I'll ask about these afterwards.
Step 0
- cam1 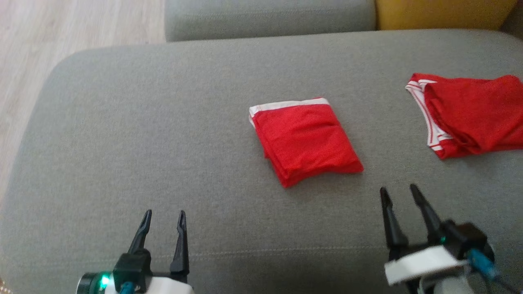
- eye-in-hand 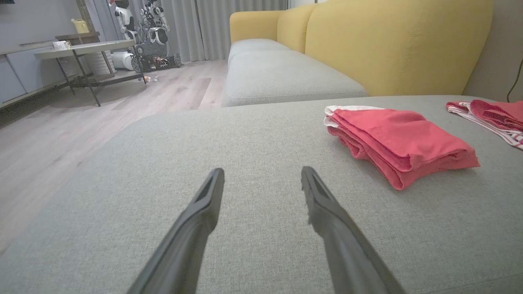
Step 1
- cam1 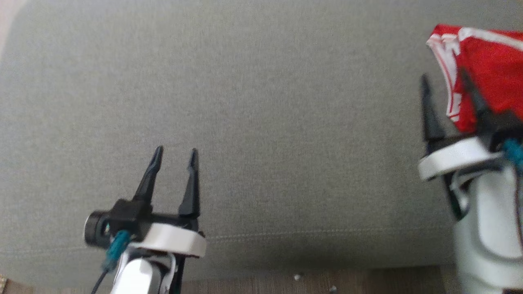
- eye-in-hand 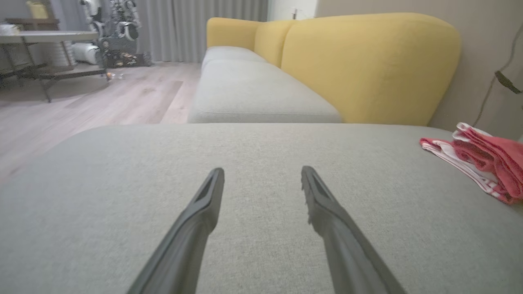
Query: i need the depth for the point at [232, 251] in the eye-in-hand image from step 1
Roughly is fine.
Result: approx. 205 mm
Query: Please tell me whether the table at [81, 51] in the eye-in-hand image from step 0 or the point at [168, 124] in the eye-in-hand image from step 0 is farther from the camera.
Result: the table at [81, 51] in the eye-in-hand image from step 0
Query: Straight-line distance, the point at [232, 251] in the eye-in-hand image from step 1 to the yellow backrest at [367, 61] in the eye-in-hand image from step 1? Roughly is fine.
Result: approx. 750 mm
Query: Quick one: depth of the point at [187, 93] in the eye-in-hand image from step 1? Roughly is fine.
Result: approx. 1907 mm
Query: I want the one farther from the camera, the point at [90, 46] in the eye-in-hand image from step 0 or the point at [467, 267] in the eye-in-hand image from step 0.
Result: the point at [90, 46] in the eye-in-hand image from step 0
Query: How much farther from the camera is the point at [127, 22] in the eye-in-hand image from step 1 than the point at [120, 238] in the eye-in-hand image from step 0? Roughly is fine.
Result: 2399 mm
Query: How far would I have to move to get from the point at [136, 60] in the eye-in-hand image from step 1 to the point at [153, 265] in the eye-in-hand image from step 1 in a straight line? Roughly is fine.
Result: approx. 3464 mm
